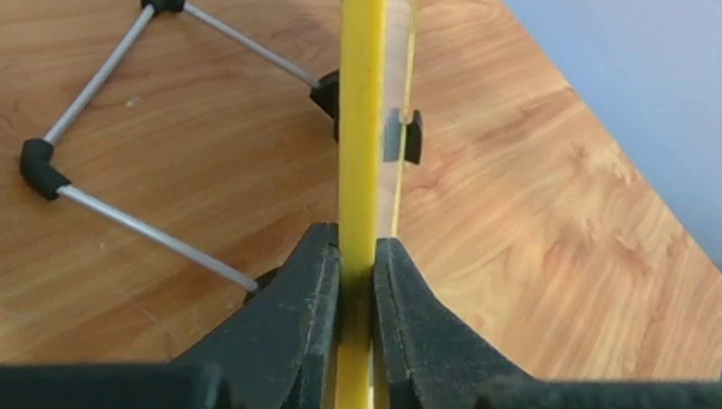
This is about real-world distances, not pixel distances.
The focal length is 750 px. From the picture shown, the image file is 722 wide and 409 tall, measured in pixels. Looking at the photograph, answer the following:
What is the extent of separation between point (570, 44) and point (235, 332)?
77.2 cm

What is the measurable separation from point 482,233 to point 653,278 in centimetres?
22.0

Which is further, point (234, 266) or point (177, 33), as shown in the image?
point (177, 33)

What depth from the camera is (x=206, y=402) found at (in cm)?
3.5

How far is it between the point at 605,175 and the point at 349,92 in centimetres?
60.5

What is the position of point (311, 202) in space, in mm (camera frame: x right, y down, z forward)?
(-24, -1, 374)

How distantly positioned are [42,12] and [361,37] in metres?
0.268

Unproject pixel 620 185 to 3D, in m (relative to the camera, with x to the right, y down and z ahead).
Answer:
(0.238, -0.018, 0.682)

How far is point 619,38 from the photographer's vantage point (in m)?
0.774

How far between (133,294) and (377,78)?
198 millimetres

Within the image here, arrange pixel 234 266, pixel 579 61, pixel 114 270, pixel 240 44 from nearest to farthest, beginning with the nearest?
pixel 114 270
pixel 234 266
pixel 240 44
pixel 579 61

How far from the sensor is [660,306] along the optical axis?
1.931ft

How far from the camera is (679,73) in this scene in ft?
2.478

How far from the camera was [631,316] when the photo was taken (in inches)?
21.37

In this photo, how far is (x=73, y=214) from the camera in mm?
279

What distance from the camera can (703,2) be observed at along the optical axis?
0.725 metres

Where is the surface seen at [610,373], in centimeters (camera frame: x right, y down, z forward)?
(15.7, 10.6, 47.7)

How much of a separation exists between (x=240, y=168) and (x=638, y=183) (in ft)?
1.595

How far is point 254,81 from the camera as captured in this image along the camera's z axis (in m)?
0.397

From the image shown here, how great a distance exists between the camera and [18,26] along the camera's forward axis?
309mm

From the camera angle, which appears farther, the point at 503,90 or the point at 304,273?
the point at 503,90

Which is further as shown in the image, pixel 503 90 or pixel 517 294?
pixel 503 90

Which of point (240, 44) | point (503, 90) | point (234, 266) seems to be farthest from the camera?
point (503, 90)
